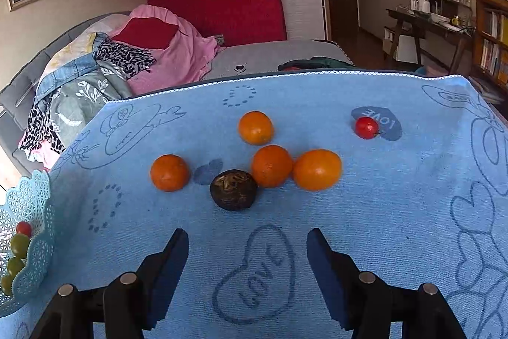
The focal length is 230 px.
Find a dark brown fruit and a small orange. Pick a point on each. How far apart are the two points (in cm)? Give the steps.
Dark brown fruit: pixel (232, 188), depth ≈ 19.2 cm
Small orange: pixel (271, 162), depth ≈ 18.8 cm
Offset across the image ≈ 3.9 cm
Depth offset = 19.2 - 18.8 = 0.4 cm
Total distance = sqrt(offset across the image^2 + depth offset^2) = sqrt(3.9^2 + 0.4^2) = 3.9 cm
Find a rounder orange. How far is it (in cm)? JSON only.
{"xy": [170, 173], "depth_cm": 21.1}
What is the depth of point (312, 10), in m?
2.39
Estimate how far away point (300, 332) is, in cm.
12.3
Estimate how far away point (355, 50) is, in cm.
266.3
